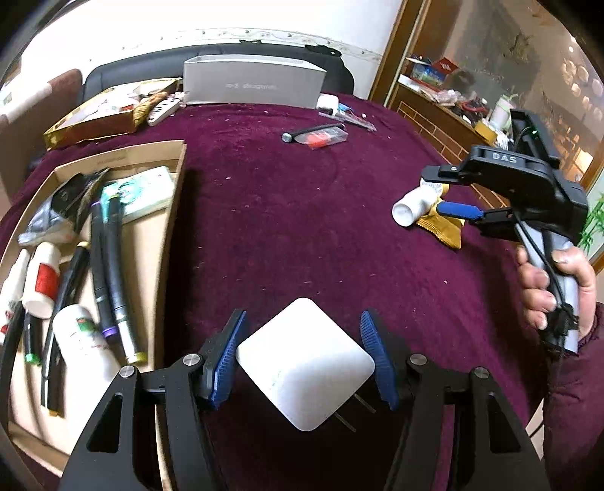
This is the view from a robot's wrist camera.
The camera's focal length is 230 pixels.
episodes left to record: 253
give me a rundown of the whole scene A black gripper with blue pads is around a white, square power adapter over a table covered in dark maroon cloth. A tray of pens, small bottles and packets is on the left, with boxes at the far end. On the right, a hand holds another black gripper device near a white bottle and a yellow packet.
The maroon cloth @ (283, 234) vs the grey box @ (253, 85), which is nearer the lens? maroon cloth
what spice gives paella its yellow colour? saffron
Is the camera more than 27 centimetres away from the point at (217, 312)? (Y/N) N
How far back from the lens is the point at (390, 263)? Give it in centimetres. 20.9
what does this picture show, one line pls A tabletop with assorted small items, seen from a gripper camera, with a second handheld gripper on the right.
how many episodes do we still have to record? There are 253 episodes left to record.
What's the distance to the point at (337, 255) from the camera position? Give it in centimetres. 20.2
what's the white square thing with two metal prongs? It's a power adapter.
